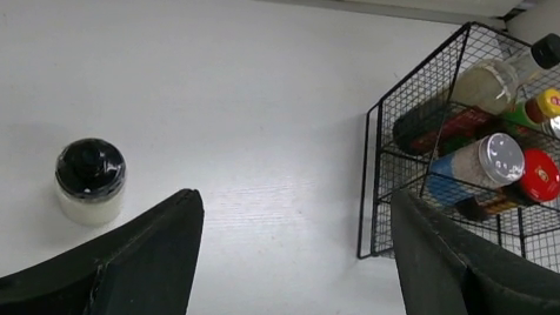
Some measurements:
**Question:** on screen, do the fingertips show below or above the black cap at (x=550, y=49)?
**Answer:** below

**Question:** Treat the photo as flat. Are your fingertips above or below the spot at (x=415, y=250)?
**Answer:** above

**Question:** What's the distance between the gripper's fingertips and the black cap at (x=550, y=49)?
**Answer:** 15.7 in

